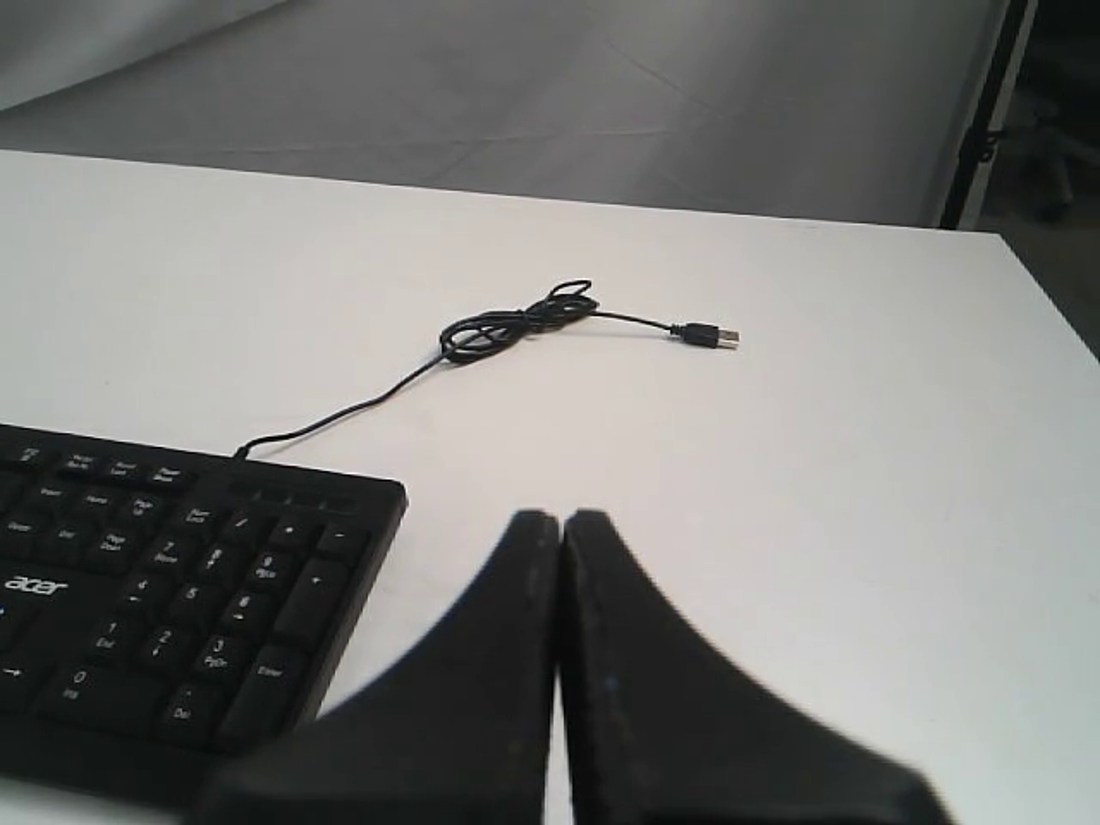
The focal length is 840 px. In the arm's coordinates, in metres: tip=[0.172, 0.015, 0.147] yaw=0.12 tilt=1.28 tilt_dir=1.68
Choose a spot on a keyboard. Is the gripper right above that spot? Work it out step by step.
Keyboard: at (164, 593)
Spot straight below the gripper: below the image
Offset right in the image ~ -0.120 m
Offset up in the image ~ 0.105 m
Image right, in the arm's axes = (cos(yaw), sin(yaw)) = (cos(0.12), sin(0.12)) = (0.993, 0.120)
Image up, in the arm's axes = (-sin(yaw), cos(yaw)) = (-0.120, 0.993)
Move = offset right * image right + offset up * image up = -0.120 * (0.993, 0.120) + 0.105 * (-0.120, 0.993) = (-0.132, 0.090) m
New position = tip + move = (0.172, 0.015) + (-0.132, 0.090) = (0.040, 0.105) m
Length of the move = sqrt((-0.132)**2 + 0.090**2) = 0.160 m
Lined up (within 0.02 m)? 0.160 >= 0.02, so no
